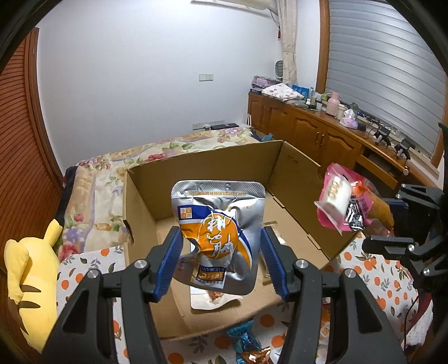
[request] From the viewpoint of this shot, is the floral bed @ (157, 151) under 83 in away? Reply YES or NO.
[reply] YES
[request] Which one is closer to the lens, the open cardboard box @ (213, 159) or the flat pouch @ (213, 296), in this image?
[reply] flat pouch
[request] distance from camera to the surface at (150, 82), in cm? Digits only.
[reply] 143.4
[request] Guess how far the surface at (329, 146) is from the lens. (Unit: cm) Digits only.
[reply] 121.5
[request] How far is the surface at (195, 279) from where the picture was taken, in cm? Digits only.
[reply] 10.3
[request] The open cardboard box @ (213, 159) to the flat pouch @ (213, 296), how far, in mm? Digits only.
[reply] 218
